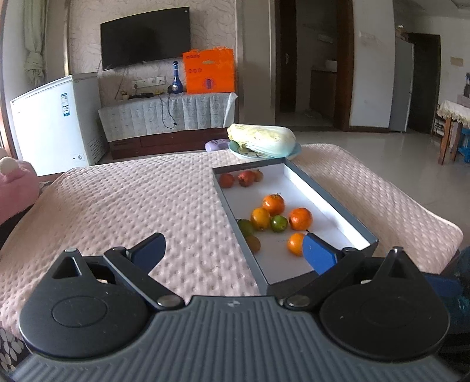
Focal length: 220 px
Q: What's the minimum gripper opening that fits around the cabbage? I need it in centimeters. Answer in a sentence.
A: The width across the cabbage works out to 7.6 cm.
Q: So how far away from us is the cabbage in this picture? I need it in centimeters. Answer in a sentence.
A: In this image, the depth of the cabbage is roughly 55.5 cm.
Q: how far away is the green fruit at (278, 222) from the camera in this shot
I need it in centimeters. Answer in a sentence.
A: The green fruit at (278, 222) appears at a camera distance of 32.9 cm.
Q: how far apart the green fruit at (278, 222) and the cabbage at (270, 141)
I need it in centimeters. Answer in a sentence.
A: The cabbage at (270, 141) lies at a distance from the green fruit at (278, 222) of about 28.3 cm.
